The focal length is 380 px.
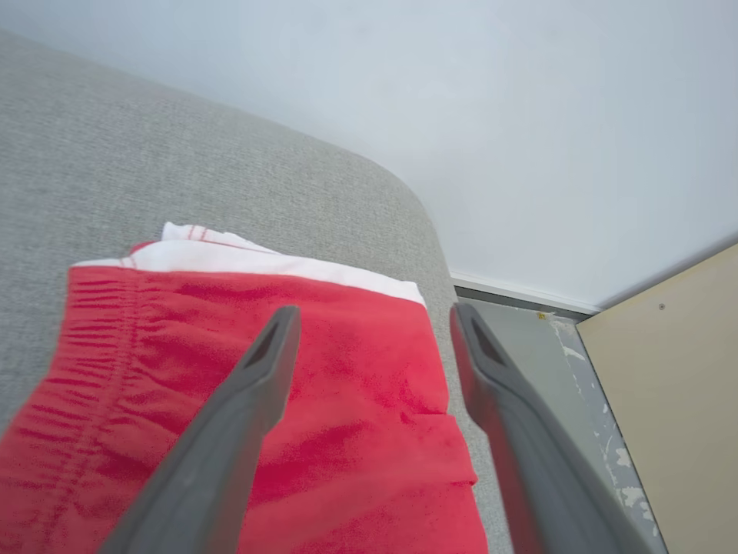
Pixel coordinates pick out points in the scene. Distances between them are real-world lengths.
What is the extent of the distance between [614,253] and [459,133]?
1.381ft

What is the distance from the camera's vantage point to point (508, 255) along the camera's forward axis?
658mm

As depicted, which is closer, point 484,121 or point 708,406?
point 484,121

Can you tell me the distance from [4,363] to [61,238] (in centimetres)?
5.6

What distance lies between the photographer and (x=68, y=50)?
0.35 m

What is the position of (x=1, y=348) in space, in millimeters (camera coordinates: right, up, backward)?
(-129, -25, -131)

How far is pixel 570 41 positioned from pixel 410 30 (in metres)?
0.17

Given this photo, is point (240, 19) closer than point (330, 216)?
No

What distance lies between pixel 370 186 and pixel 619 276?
0.66 metres

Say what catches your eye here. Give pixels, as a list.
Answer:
- garment [127,385]

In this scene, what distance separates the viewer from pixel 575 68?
402 mm

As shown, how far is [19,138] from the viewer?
0.584 feet

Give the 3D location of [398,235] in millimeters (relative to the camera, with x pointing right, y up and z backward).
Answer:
(24, 34, -307)

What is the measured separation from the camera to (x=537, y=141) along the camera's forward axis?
1.559 ft

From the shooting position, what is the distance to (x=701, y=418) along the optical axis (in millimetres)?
603

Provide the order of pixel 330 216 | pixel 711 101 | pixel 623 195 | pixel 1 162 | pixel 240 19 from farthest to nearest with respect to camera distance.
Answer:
pixel 623 195, pixel 711 101, pixel 240 19, pixel 330 216, pixel 1 162

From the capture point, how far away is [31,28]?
0.33 metres

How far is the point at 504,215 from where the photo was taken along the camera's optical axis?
1.895 ft
